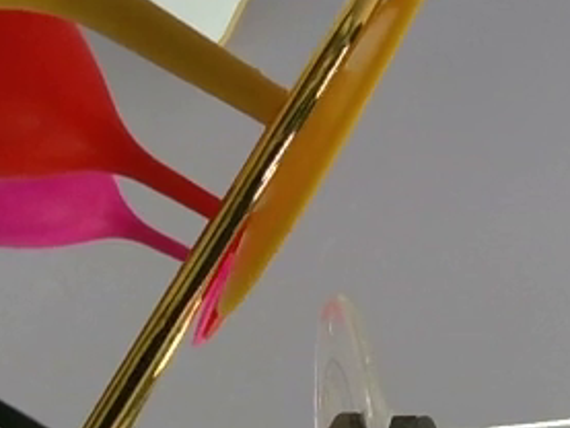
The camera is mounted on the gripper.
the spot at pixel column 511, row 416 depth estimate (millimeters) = 742
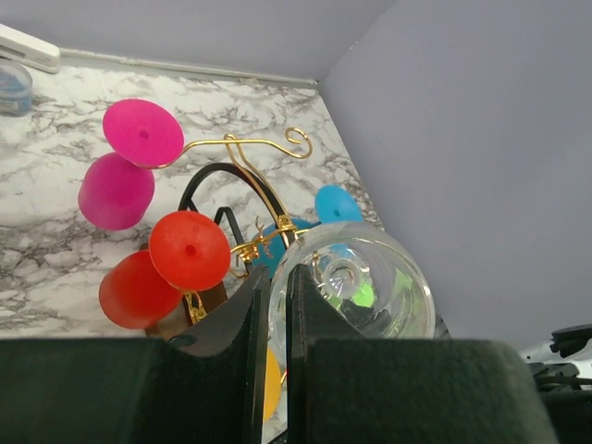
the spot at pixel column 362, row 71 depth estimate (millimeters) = 979
